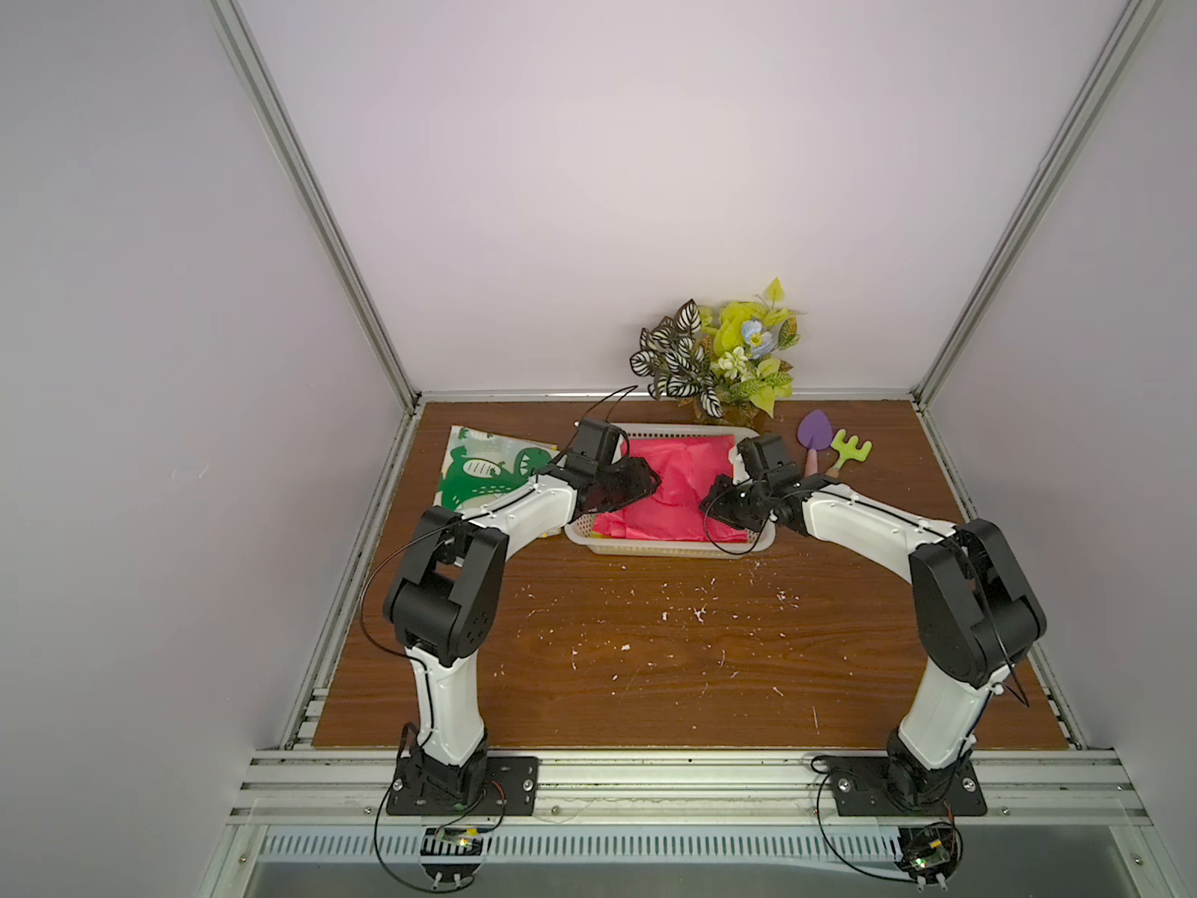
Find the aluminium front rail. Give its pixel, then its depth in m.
(788, 786), 0.761 m
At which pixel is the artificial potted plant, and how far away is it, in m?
(729, 361), 0.960 m
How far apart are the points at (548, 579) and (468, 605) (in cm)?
46.0
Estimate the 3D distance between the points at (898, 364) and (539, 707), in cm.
100.0
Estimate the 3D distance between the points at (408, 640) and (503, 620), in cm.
37.6
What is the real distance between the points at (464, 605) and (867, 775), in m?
0.620
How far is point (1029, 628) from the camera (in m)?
0.500
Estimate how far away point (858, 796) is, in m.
0.737
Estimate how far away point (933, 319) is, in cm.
109.0
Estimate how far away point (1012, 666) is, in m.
0.524
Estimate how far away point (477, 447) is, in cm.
106.2
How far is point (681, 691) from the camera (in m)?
0.835
